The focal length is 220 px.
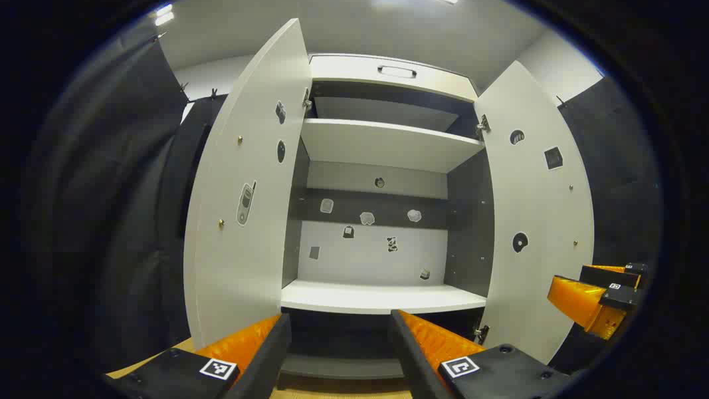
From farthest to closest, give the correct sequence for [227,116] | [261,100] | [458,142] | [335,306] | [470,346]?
[458,142]
[335,306]
[261,100]
[227,116]
[470,346]

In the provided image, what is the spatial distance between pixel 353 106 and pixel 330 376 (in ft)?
2.616

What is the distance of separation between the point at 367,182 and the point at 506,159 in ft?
1.334

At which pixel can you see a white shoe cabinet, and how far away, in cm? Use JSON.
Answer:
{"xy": [383, 298], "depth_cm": 43.3}

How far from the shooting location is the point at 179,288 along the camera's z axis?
657 mm

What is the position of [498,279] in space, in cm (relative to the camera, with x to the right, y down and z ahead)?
(31.4, 18.2, 34.8)

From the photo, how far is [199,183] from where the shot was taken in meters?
0.147

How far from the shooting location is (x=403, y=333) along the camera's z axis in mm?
101

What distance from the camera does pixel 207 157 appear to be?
6.07 inches

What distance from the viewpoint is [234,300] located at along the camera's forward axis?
0.187 meters

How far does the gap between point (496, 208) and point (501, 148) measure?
0.156 m

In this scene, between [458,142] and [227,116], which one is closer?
[227,116]

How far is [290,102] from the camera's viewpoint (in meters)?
0.356

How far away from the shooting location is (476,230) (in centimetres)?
48.2

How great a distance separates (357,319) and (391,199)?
43.9 centimetres

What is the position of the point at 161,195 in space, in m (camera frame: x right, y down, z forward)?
(-0.845, -0.050, 0.649)

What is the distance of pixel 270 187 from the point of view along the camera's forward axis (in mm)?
307

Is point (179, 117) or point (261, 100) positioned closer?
point (261, 100)
